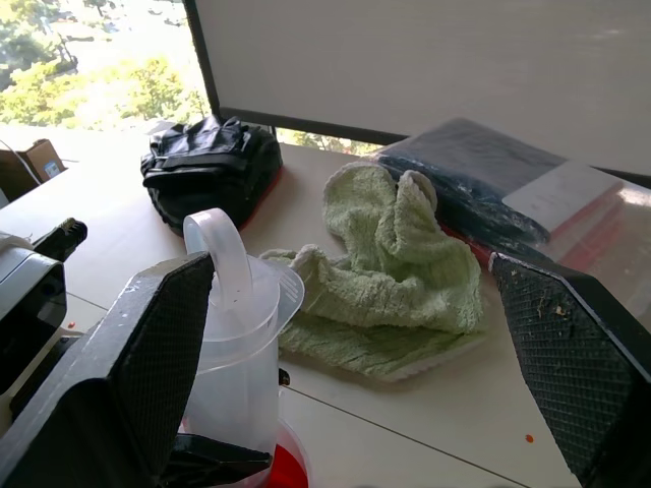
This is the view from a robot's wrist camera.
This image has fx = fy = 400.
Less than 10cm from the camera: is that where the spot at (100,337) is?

Yep.

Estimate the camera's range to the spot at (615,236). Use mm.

407

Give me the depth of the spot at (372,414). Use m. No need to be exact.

0.33

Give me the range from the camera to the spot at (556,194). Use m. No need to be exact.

0.42

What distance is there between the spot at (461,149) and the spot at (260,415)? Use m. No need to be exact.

0.44

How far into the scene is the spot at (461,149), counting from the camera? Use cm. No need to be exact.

50

